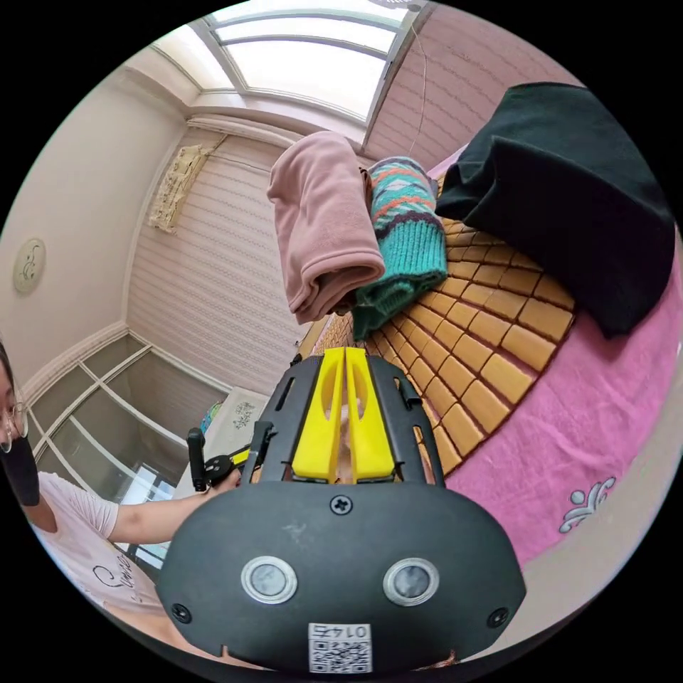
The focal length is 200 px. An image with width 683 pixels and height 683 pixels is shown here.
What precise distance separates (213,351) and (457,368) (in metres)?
2.12

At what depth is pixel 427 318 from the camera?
22.2 cm

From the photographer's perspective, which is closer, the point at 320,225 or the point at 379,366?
the point at 379,366

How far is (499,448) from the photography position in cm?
9.1

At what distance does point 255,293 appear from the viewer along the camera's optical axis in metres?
1.59

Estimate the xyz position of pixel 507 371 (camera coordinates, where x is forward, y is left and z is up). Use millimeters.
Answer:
(105, -112, -15)

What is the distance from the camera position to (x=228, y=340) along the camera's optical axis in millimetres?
1752

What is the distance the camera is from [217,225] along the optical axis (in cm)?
124.7

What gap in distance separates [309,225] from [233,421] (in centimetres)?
199.6

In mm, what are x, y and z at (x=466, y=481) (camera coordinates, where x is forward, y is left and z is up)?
(100, -85, -90)

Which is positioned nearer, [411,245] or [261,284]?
[411,245]

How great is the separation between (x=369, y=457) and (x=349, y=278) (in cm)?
22.2

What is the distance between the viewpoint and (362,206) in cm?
21.4

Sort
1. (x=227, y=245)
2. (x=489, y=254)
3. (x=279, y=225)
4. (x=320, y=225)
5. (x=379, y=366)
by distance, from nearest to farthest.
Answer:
(x=379, y=366) → (x=489, y=254) → (x=320, y=225) → (x=279, y=225) → (x=227, y=245)

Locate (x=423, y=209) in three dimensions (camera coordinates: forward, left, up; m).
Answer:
(0.237, -0.124, 0.202)

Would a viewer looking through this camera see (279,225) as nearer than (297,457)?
No

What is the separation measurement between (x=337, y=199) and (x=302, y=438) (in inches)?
10.45

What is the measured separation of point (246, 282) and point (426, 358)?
5.546 ft

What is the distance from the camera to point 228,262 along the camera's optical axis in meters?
1.42

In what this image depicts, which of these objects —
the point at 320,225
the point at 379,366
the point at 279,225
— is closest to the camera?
the point at 379,366

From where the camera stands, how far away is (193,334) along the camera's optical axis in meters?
1.65

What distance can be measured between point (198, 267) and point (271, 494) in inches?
76.22

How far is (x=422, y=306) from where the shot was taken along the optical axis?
0.24 m
